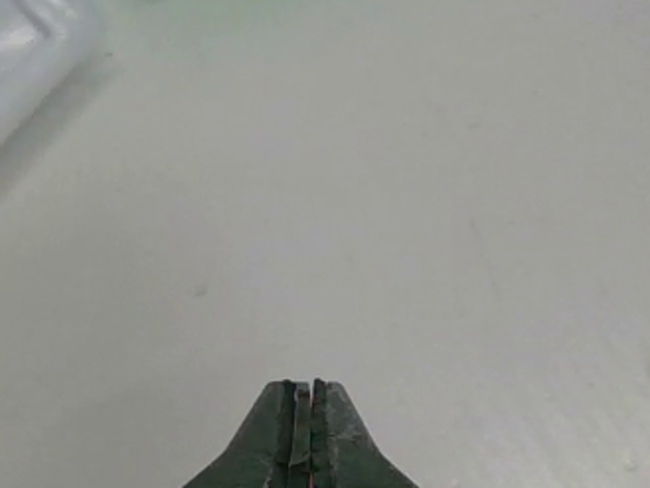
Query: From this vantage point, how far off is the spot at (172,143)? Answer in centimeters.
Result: The spot at (172,143) sits about 25.3 cm away.
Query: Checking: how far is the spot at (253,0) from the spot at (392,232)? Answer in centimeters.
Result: Roughly 8.8 cm.
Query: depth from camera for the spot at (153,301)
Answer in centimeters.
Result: Close to 23.5 cm.
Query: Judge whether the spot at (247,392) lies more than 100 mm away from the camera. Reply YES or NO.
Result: YES
